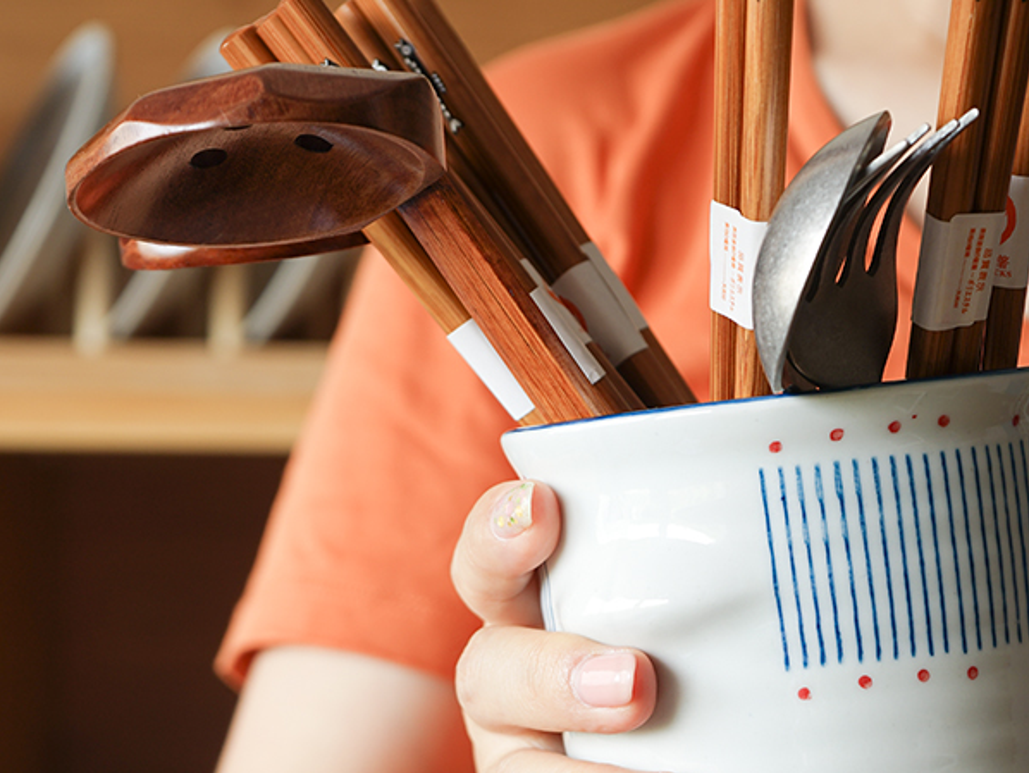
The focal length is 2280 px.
The white ceramic cup at (840, 715) has a depth from the camera of 45.3 cm.
